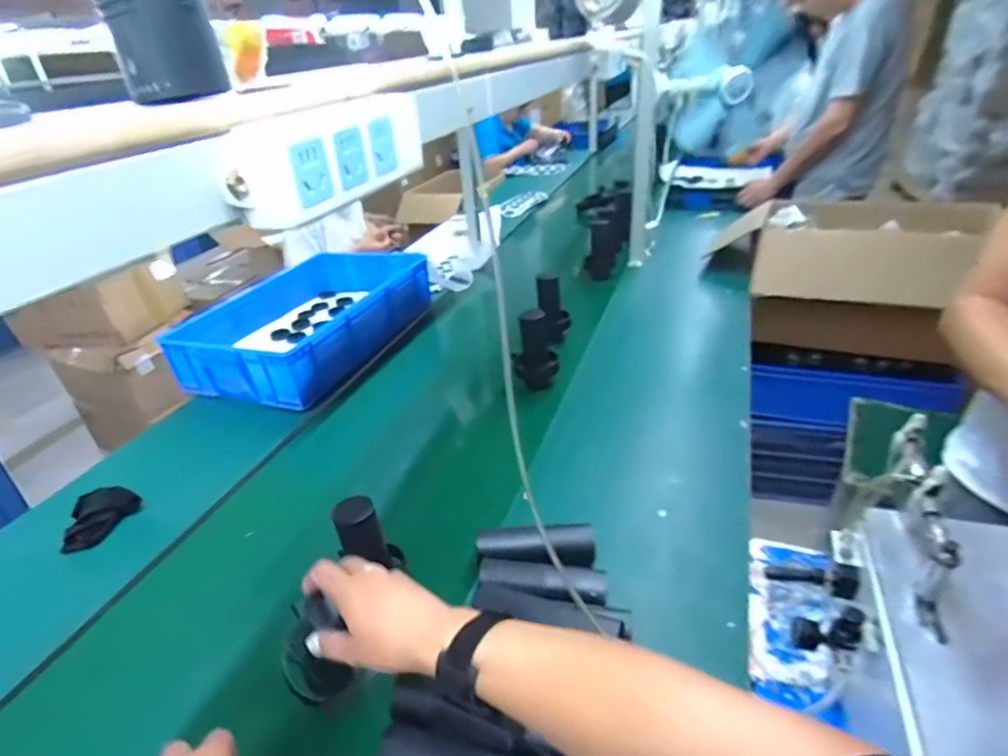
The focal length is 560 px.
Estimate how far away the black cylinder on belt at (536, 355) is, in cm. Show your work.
Edges: (523, 313), (543, 390)
Actual span ~ 16.8 cm
Apparent span = sqrt((543 - 523)**2 + (390 - 313)**2) = 80 px
Distance = focal length * actual span / apparent span = 560 * 16.8 / 80 = 117.6 cm
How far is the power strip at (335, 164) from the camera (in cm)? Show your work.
Edges: (224, 189), (422, 142)
Actual span ~ 12.9 cm
Apparent span = sqrt((422 - 224)**2 + (189 - 142)**2) = 204 px
Distance = focal length * actual span / apparent span = 560 * 12.9 / 204 = 35.4 cm
